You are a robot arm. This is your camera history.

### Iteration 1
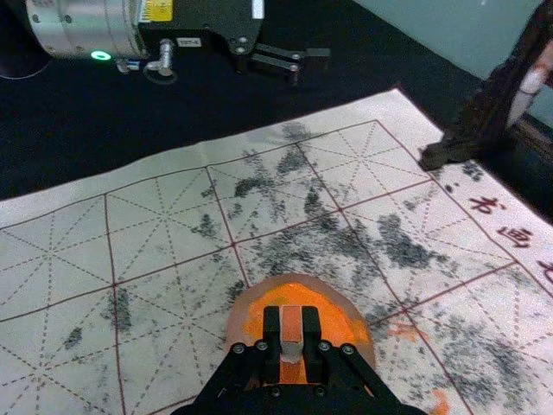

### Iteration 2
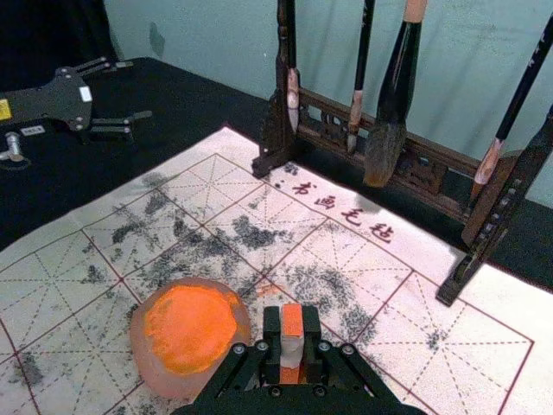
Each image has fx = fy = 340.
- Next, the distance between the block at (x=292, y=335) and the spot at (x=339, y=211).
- Around 243 millimeters.
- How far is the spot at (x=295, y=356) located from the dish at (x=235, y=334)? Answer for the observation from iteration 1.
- Around 89 millimeters.
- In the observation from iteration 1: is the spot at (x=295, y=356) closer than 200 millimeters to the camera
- Yes.
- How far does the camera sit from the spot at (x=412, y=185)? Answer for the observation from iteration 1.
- Around 316 millimeters.
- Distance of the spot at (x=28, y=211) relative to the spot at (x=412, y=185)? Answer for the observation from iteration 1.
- Around 361 millimeters.
